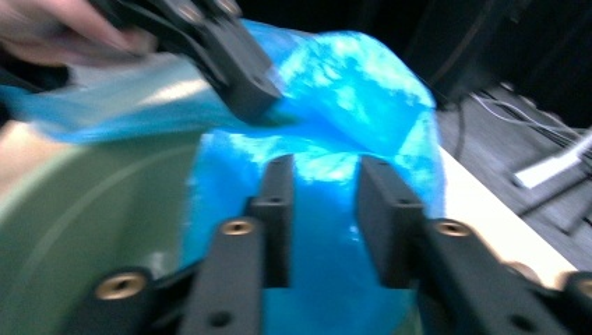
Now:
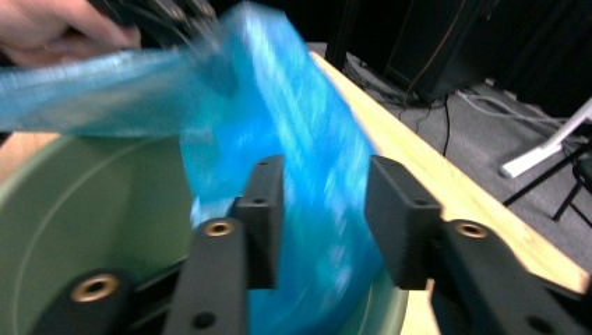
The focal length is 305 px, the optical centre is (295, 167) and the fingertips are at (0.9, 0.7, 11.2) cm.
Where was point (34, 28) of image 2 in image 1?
[27, 22]
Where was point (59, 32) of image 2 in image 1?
[54, 27]
